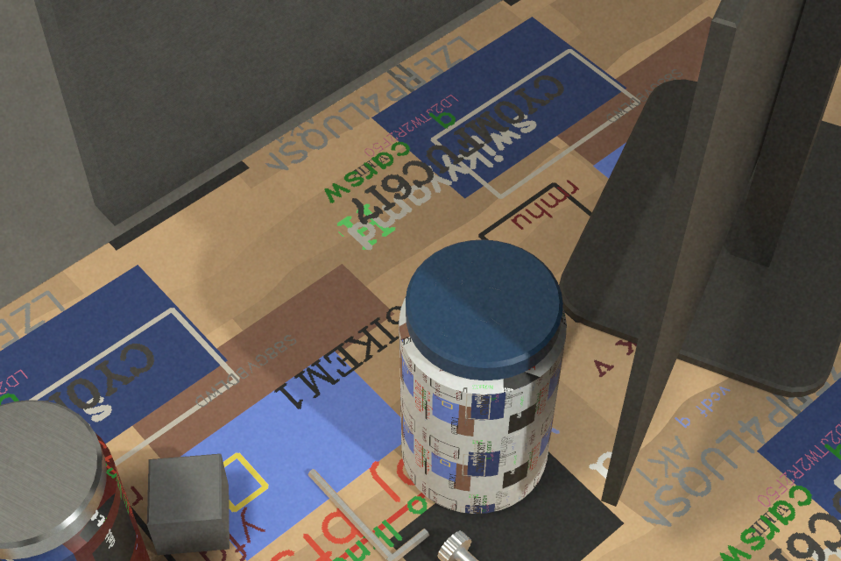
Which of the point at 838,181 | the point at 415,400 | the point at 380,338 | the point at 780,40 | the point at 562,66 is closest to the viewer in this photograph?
the point at 780,40

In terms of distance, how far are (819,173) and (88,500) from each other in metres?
0.524

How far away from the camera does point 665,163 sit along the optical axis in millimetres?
902

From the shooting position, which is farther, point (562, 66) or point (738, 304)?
point (562, 66)

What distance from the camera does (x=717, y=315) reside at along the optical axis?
2.723 ft

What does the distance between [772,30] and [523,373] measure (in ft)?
0.653

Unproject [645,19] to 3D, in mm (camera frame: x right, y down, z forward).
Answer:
(163, -189, 997)

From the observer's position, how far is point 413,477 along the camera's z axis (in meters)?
0.762

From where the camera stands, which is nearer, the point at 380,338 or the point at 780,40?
the point at 780,40

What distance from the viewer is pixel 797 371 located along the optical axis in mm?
806

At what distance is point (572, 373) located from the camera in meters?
0.817

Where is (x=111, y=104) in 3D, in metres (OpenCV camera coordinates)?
(-0.400, -0.227, 1.776)

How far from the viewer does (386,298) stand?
0.849 metres

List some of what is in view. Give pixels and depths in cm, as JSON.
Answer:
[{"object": "hex key", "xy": [363, 526], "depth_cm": 75.2}]

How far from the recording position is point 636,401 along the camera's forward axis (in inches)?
23.61

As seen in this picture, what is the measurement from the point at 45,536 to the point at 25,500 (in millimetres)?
21

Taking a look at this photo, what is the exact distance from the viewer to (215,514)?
0.718 meters

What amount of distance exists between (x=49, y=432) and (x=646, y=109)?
47.7 centimetres
